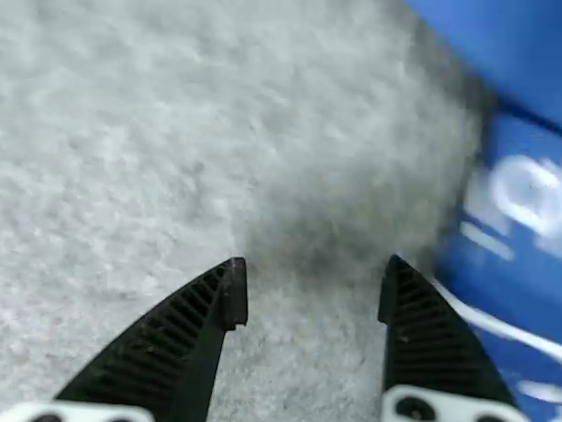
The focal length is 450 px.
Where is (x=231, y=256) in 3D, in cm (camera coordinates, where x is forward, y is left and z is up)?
(13.3, 1.5, -1.3)

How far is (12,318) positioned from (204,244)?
63mm

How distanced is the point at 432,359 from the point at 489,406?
0.014 m

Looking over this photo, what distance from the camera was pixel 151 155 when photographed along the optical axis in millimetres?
119

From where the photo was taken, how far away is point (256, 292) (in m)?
0.138

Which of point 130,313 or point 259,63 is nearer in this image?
point 259,63

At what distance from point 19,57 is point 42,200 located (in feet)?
0.124

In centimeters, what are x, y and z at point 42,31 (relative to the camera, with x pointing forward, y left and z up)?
(10.4, 5.7, 4.3)

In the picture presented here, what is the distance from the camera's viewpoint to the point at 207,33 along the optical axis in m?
0.108

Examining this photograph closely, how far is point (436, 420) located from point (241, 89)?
0.084 meters

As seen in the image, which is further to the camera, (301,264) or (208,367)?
(301,264)

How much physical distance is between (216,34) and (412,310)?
80 mm

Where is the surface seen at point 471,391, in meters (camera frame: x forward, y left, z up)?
(0.082, -0.034, -0.032)

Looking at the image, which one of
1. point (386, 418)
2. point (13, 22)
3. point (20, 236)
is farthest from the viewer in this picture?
point (20, 236)

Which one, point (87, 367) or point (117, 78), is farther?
point (117, 78)

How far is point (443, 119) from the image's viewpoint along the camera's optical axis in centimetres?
12.1

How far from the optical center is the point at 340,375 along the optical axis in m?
0.152

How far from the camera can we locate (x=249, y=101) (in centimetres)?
11.6

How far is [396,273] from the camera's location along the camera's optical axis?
11.9 cm

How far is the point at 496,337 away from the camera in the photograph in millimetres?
129

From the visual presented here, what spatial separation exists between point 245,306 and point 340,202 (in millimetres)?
39

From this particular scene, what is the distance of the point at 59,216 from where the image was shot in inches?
4.89

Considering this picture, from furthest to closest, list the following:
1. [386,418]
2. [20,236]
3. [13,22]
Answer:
1. [20,236]
2. [13,22]
3. [386,418]
